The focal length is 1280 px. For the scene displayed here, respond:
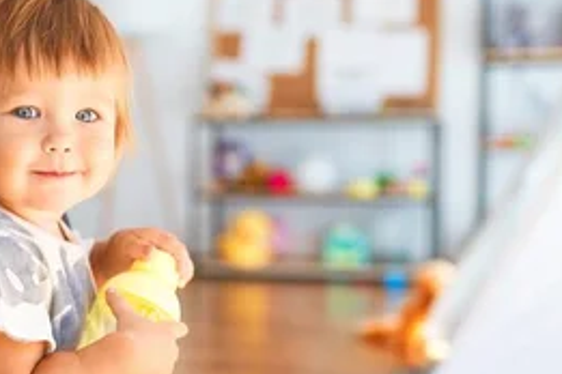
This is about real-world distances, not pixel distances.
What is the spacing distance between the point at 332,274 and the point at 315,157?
67cm

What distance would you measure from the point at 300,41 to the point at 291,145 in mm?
478

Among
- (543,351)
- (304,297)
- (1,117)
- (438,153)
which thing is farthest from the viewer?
(438,153)

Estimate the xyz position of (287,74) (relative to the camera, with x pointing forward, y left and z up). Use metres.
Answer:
(5.91, -0.03, 0.51)

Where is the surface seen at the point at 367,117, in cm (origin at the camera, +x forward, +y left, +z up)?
(556, -37, 30)

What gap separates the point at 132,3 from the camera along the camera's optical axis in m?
5.62

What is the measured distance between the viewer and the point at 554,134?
3.21 m

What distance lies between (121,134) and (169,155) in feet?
17.0

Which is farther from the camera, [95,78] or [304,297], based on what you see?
[304,297]

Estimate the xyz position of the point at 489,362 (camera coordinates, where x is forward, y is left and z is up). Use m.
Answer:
(2.76, -0.45, -0.38)

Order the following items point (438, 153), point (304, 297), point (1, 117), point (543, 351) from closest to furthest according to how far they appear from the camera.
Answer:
point (1, 117)
point (543, 351)
point (304, 297)
point (438, 153)

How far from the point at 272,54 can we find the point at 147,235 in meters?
4.93

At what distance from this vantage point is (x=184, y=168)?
6135 millimetres

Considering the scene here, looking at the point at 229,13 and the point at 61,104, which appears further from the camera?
the point at 229,13

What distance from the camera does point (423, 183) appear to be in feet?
18.8

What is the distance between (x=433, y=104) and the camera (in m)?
5.77

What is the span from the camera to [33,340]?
0.88 meters

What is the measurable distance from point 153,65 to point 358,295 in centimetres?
182

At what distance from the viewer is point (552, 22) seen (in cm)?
575

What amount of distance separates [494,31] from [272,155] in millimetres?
1147

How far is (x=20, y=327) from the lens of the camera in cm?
87

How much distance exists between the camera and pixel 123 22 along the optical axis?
5615mm

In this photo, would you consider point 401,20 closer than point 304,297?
No
